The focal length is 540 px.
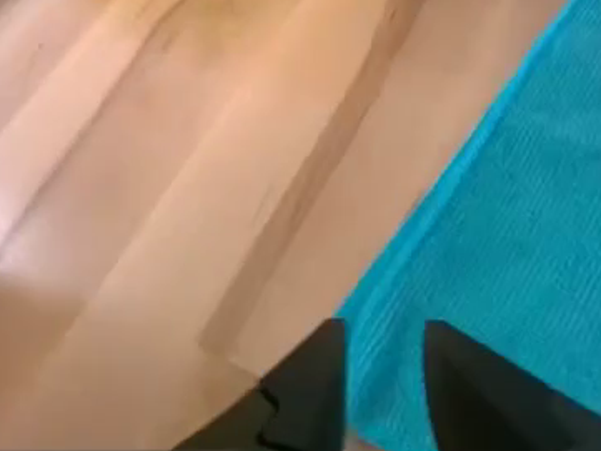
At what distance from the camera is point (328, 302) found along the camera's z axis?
17.4 cm

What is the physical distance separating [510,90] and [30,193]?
18.9cm

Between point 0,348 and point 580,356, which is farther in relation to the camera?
point 0,348

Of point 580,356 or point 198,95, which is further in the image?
point 198,95

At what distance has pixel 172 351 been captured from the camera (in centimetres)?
17.6

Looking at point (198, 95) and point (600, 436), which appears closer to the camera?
point (600, 436)

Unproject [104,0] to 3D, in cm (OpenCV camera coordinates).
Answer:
(-9.5, -10.9, 27.1)

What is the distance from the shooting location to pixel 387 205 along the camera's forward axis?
0.612 feet

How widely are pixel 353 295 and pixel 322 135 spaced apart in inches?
2.64

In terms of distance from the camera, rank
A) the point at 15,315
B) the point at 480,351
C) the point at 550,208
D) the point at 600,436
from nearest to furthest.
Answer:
the point at 600,436
the point at 480,351
the point at 550,208
the point at 15,315

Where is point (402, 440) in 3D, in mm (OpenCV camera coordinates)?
(29, 61, 149)

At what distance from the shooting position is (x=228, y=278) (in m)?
0.18

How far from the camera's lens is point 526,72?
19.9 cm

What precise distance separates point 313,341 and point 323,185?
11.0 cm

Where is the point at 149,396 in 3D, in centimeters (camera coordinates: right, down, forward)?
(-4.7, 5.4, 17.0)

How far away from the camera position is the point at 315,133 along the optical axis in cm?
20.8

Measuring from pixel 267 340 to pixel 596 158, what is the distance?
12.6 centimetres

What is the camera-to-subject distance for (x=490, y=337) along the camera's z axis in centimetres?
15.7

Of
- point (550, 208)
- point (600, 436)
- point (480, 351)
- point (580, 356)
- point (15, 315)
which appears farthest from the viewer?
point (15, 315)

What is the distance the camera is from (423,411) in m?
0.15

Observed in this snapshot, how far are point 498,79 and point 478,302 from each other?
0.300 feet

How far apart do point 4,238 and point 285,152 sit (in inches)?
4.43

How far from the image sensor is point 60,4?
276 mm
